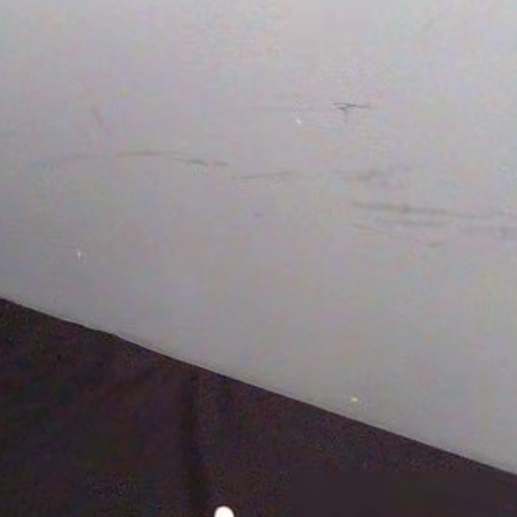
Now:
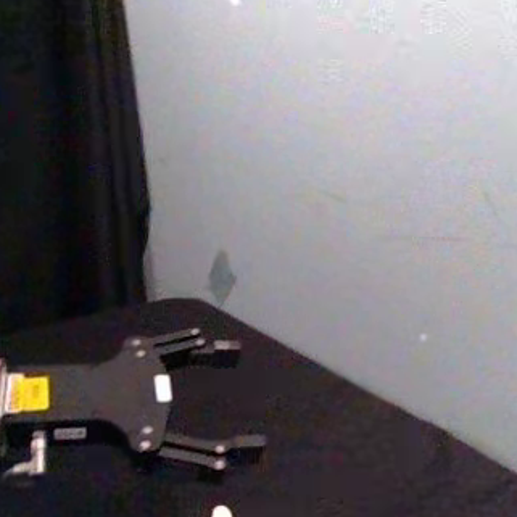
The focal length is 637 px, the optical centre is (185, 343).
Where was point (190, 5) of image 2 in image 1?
out of view
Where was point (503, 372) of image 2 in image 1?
[142, 272]
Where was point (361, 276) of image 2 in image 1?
[20, 206]
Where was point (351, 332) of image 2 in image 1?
[26, 263]
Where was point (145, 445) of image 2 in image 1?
out of view
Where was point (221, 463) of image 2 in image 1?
out of view
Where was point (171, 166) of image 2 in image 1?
out of view
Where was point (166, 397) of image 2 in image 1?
out of view
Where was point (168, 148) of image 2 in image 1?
out of view
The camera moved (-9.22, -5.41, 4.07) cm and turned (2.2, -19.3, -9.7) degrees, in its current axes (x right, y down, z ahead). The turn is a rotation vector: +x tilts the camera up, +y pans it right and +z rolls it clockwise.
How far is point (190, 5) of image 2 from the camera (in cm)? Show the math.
Match in image 1: out of view, so can't triangulate
Depth by eye ≈ 74.0 cm
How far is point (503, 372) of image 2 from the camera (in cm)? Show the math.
Match in image 1: (142, 272)
Lens distortion: small
Without the rotation = (142, 272) rotated by (-2.2, 19.3, 9.7) degrees = (371, 307)
Parallax in x = 371 - 503 = -132 px
Pixels from centre = 371 - 185 = 186 px
Depth = (focal length × move right - pixels from centre × move ahead) / parallax = (637 × (-9.22) - 186 × 4.07) / (-132) = (-5873.14 - 757.02) / (-132) = -6630.16 / (-132) = 50.2 cm
